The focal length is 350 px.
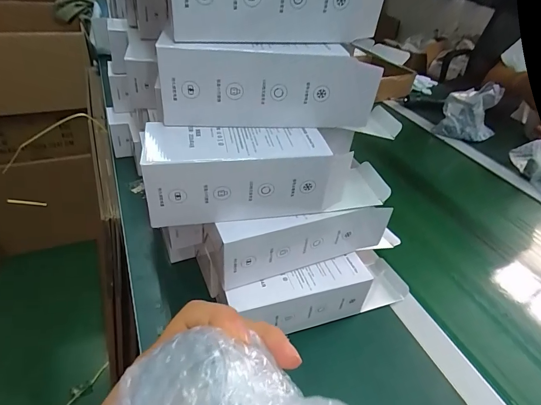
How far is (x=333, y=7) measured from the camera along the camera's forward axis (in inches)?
11.81

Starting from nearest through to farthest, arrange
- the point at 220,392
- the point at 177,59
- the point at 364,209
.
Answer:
1. the point at 220,392
2. the point at 177,59
3. the point at 364,209

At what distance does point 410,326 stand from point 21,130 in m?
1.170

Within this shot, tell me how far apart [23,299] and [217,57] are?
4.732 feet

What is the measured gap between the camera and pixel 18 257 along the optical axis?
1.281 m

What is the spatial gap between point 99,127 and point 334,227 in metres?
0.607

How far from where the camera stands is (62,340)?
1.376m

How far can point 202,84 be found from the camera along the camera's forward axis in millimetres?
296

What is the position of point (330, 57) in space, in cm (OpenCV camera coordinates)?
(5.1, -12.3, 29.3)

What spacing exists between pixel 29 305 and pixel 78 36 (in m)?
1.004

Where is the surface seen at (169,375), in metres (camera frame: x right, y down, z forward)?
(-0.045, 0.078, 0.155)

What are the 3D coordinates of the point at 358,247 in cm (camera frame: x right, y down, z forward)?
(10.3, 5.2, 40.1)

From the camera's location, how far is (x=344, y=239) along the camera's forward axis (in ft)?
1.253

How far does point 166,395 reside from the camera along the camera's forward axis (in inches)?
5.85

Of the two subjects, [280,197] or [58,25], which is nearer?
[280,197]

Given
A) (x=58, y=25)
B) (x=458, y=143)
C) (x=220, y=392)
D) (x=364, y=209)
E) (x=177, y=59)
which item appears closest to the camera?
(x=220, y=392)

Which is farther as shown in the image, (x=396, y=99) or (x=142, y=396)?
(x=396, y=99)

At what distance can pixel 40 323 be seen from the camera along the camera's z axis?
4.402 feet

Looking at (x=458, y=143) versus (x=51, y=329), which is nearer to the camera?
(x=458, y=143)

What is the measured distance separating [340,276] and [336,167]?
0.127 metres

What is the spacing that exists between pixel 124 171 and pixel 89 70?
1.742ft

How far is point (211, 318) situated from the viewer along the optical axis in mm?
177

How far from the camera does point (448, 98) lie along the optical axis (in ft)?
2.842
